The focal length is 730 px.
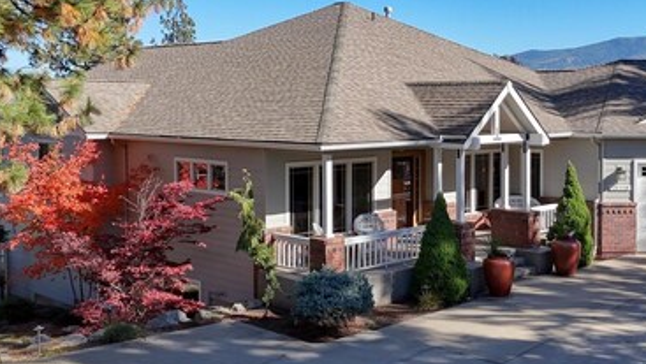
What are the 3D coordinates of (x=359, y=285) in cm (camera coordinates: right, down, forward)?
(64, 175, 1237)

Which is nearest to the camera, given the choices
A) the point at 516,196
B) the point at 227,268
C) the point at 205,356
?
the point at 205,356

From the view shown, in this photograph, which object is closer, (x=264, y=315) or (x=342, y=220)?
(x=264, y=315)

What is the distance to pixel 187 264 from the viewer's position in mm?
14773

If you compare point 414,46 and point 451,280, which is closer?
point 451,280

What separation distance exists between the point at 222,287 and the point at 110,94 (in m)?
6.66

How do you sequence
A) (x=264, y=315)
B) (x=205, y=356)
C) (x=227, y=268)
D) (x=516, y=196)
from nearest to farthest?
(x=205, y=356), (x=264, y=315), (x=227, y=268), (x=516, y=196)

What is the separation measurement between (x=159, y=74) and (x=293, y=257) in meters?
9.42

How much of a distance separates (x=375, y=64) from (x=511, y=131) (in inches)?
152

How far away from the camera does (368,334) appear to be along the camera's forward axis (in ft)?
39.0

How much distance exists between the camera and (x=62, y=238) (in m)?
14.4

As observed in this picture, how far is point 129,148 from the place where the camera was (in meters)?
18.8

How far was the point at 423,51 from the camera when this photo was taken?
21544 millimetres

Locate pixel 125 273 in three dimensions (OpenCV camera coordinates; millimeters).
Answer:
(-3642, 1698, 14306)

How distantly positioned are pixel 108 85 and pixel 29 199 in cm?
540

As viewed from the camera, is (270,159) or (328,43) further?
(328,43)

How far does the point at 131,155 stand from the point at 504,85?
9.34 m

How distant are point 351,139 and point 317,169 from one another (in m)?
2.35

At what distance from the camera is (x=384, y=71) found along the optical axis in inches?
721

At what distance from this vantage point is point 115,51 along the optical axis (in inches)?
552

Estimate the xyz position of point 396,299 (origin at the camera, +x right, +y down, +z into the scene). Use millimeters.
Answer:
(1449, 2285, 14141)

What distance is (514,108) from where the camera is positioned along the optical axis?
16.8m

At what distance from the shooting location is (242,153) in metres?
15.7
